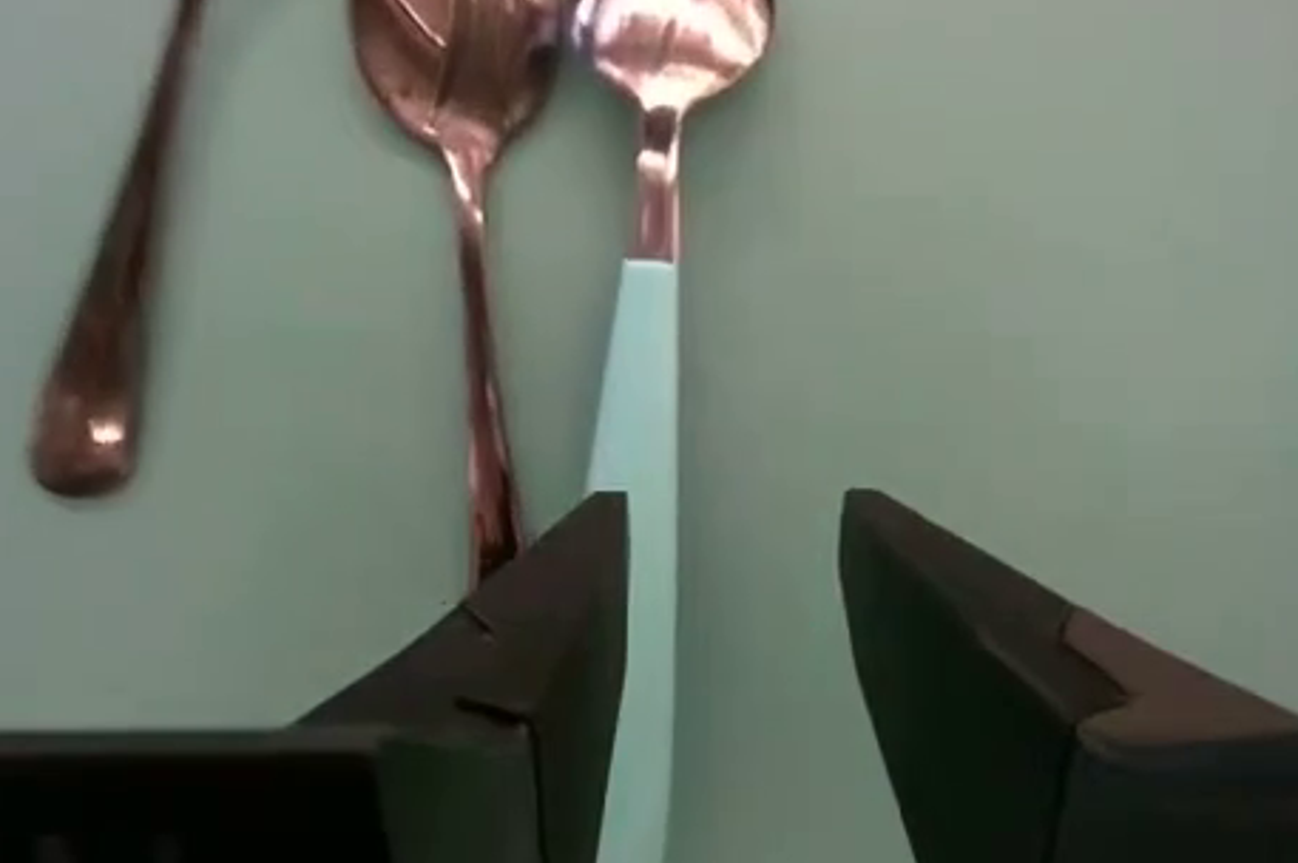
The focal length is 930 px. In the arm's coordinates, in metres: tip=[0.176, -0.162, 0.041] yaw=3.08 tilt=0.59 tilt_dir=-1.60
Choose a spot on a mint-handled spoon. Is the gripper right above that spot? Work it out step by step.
Mint-handled spoon: at (649, 305)
Spot straight below the gripper: (738, 562)
Offset right in the image ≈ -0.016 m
Offset up in the image ≈ 0.044 m
Image right, in the arm's axes = (cos(yaw), sin(yaw)) = (cos(3.08), sin(3.08)) = (-0.998, 0.062)
Image up, in the arm's axes = (-sin(yaw), cos(yaw)) = (-0.062, -0.998)
Move = offset right × image right + offset up × image up = -0.016 × (-0.998, 0.062) + 0.044 × (-0.062, -0.998) = (0.013, -0.045) m
Goal = tip + move = (0.176, -0.162) + (0.013, -0.045) = (0.189, -0.207) m
Distance to move = √(0.013² + (-0.045)²) = 0.047 m
Lined up (within 0.02 m)? 0.047 ≥ 0.02, so no
